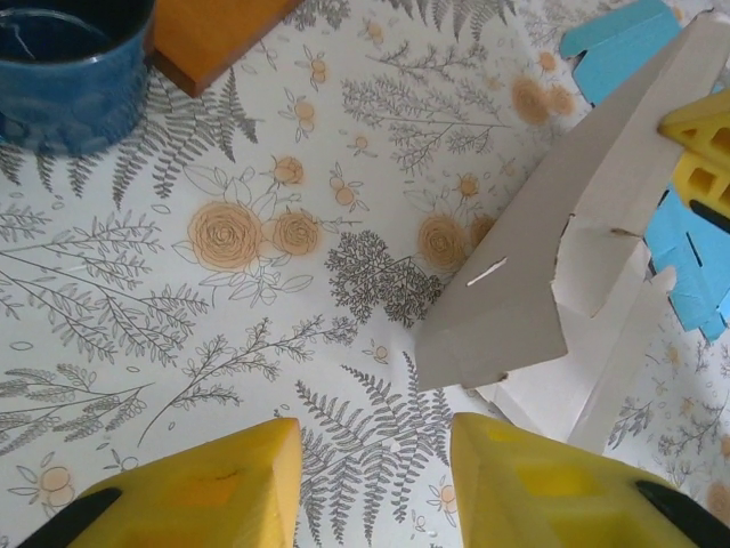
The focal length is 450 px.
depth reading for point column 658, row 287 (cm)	41.3
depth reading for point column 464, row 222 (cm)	32.9
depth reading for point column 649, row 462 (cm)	36.9
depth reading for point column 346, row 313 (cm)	27.4
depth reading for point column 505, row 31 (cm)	39.2
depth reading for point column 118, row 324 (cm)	21.9
